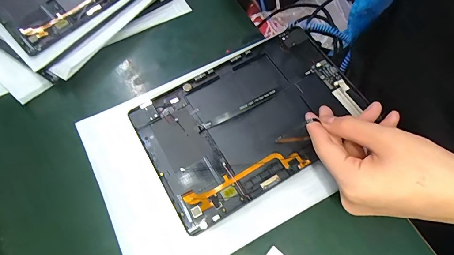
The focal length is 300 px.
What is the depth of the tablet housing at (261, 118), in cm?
33.1
